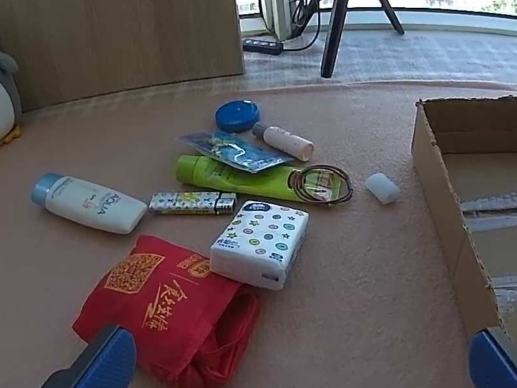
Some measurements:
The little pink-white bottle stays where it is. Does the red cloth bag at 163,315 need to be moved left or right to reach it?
right

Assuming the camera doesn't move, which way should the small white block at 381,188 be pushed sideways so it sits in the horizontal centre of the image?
left

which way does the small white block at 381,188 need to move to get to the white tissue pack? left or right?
left

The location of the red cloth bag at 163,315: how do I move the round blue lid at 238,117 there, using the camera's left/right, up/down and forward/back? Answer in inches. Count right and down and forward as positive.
[-0.7, 6.8, -7.6]

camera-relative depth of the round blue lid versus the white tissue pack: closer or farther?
farther

